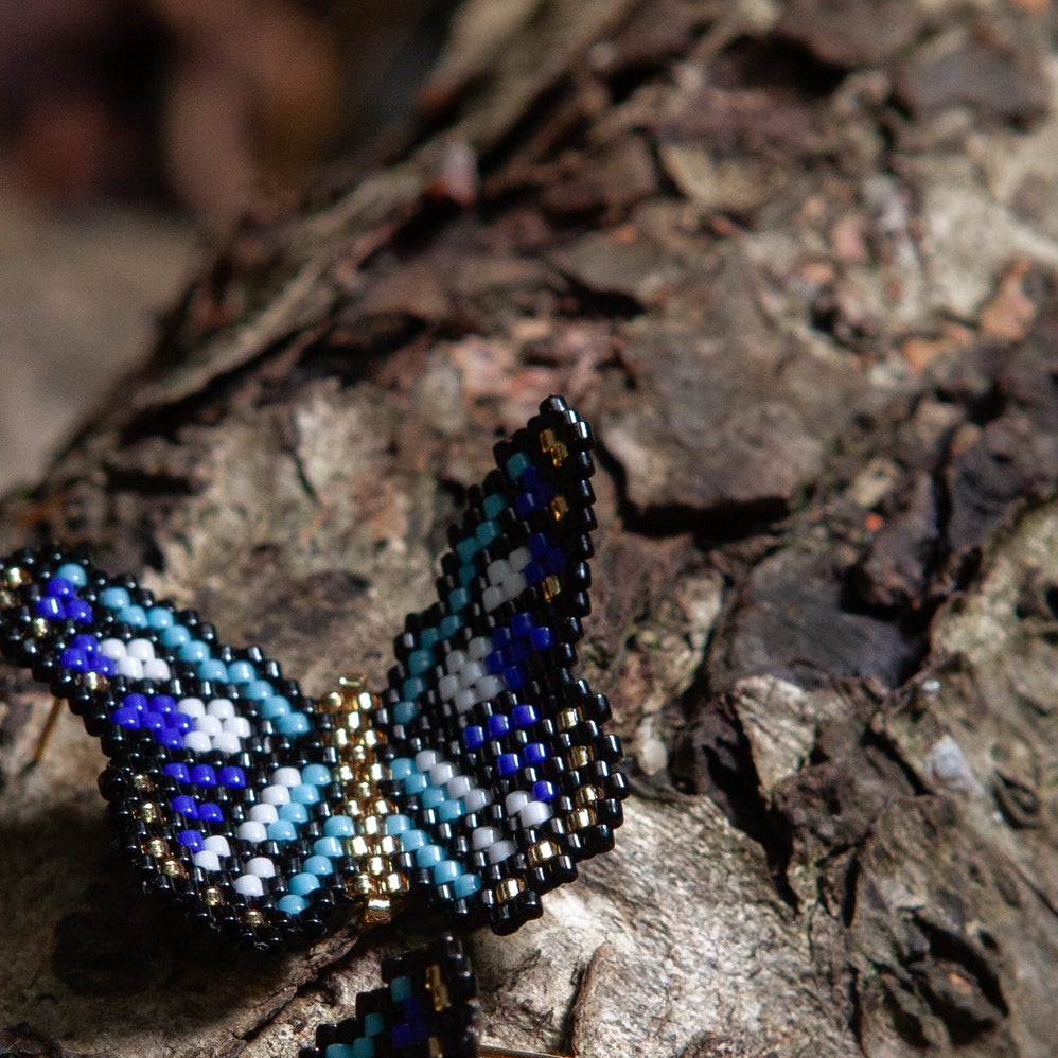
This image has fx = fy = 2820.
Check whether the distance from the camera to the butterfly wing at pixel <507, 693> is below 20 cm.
Yep

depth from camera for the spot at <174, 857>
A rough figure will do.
The camera sees the spot at <174, 857> at a depth of 13 cm.

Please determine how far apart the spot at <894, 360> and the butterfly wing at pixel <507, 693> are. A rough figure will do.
Measured in 3D, the distance from the spot at <894, 360> to the butterfly wing at pixel <507, 693> is 3 cm.

